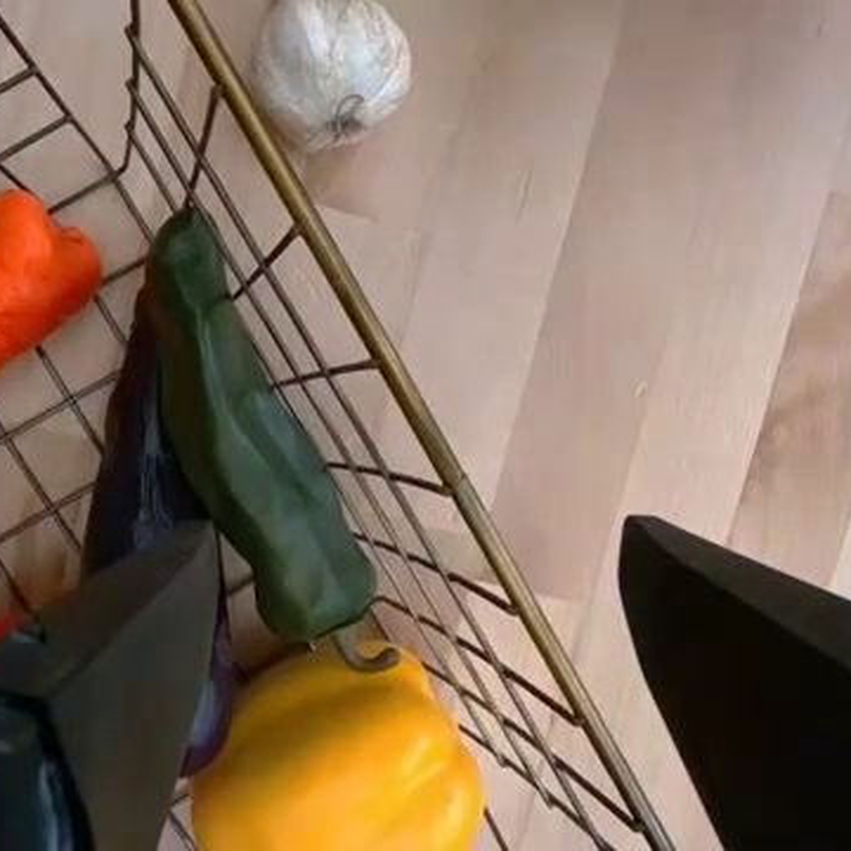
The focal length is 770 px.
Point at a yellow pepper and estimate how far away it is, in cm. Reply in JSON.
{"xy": [341, 771], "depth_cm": 20.7}
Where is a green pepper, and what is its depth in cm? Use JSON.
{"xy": [247, 452], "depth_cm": 20.5}
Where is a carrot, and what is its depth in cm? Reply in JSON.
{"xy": [17, 273], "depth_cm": 21.7}
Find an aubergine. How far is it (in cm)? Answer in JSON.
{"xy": [147, 504], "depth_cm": 21.0}
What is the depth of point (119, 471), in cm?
21.6
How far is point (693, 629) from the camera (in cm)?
8.8
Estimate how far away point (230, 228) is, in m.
0.26
